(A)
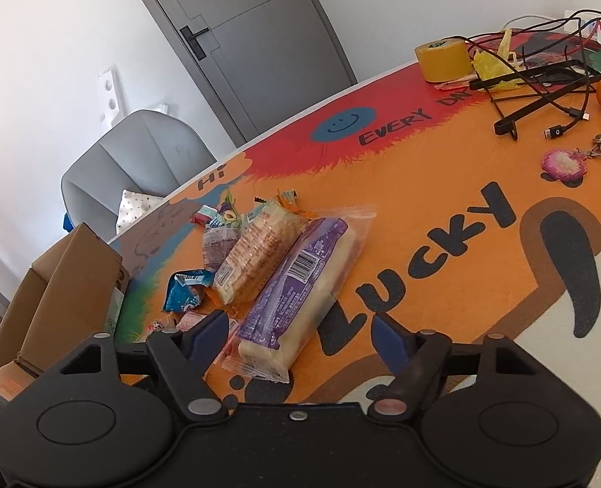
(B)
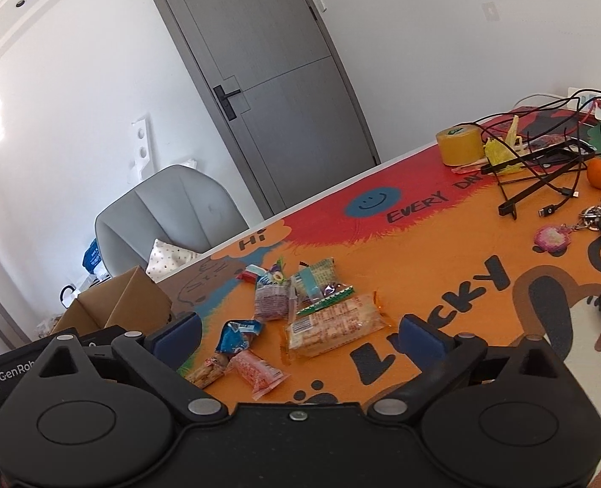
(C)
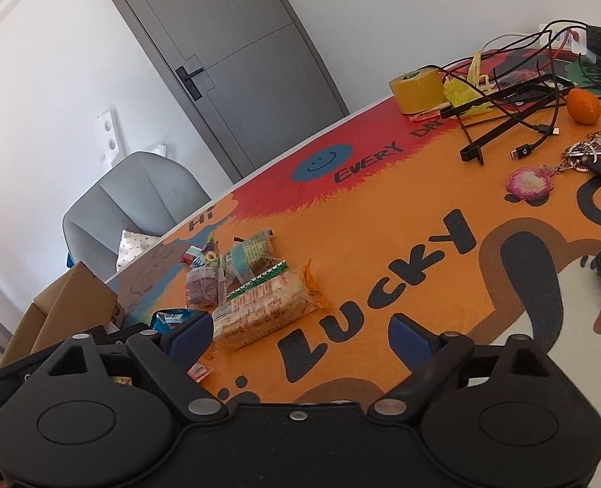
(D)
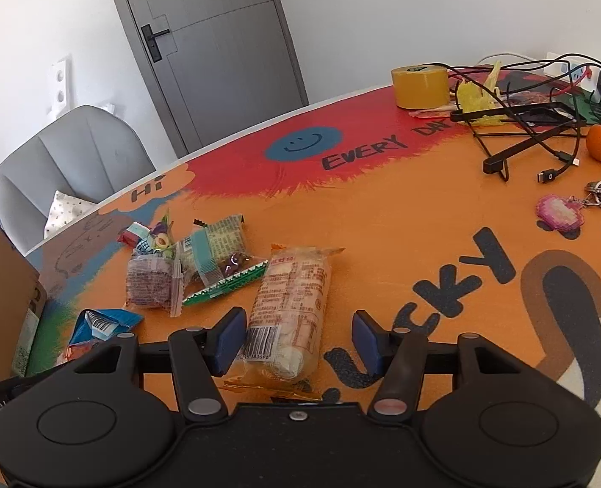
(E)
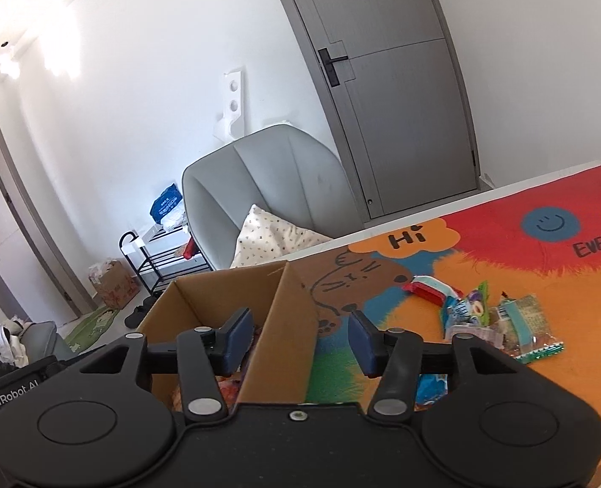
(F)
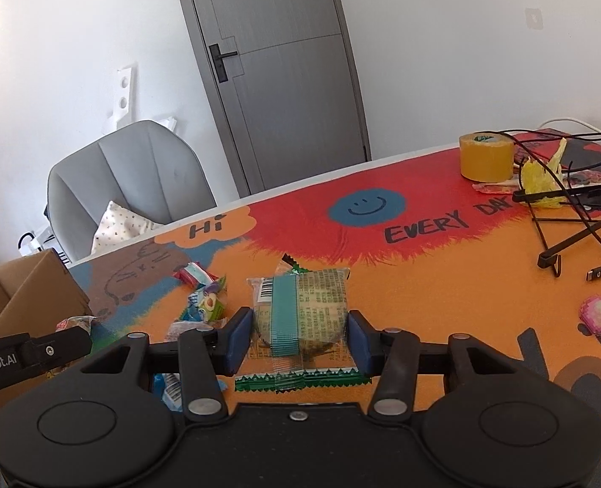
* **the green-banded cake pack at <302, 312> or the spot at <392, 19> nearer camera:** green-banded cake pack at <302, 312>
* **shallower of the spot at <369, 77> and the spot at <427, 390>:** spot at <427, 390>
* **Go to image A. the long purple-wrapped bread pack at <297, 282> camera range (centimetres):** 19.6
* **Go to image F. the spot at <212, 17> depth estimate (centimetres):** 133.9
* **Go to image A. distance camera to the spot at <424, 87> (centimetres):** 38.1
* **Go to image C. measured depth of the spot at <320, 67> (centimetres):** 172.0
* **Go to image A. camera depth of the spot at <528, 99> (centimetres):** 25.8
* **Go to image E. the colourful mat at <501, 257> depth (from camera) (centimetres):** 32.7
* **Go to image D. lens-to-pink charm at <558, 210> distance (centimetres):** 17.8
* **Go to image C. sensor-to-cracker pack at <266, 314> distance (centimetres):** 22.1
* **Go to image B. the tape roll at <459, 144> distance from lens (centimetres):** 43.7
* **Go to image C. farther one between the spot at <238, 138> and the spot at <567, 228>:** spot at <238, 138>
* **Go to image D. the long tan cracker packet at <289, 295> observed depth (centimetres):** 14.3
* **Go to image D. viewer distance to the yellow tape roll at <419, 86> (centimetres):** 34.2
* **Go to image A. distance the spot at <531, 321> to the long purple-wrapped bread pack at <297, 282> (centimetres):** 14.2
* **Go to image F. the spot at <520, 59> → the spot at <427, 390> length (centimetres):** 80.5
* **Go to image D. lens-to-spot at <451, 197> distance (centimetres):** 22.5
